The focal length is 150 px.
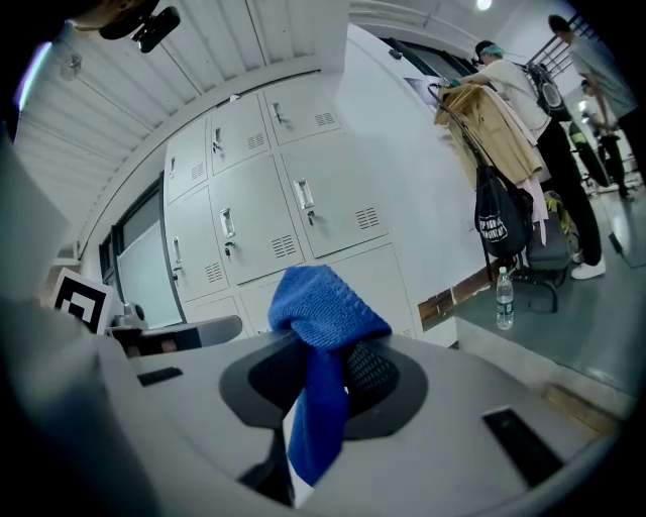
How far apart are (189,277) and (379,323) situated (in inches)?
28.11

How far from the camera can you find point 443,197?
0.97 m

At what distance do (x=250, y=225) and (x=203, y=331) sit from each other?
41.7 centimetres

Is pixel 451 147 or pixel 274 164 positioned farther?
pixel 451 147

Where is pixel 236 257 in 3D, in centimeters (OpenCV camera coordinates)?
(-31.2, 1.1, 49.1)

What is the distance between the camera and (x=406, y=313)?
48.9 cm

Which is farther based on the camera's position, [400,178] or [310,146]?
[400,178]

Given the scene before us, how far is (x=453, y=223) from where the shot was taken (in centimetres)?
96.1

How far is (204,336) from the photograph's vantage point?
0.456ft

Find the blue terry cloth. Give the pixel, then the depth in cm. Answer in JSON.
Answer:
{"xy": [324, 308], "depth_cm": 8.1}

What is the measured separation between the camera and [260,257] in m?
0.49

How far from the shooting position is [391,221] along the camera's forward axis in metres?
0.96

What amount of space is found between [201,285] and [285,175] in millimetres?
524

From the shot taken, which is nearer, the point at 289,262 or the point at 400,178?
the point at 289,262

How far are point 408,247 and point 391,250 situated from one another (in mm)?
571

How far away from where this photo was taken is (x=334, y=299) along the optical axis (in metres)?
0.08

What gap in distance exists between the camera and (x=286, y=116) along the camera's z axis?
1.654 ft

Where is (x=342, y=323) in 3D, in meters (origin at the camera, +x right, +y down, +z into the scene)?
(0.009, 0.036, 0.076)
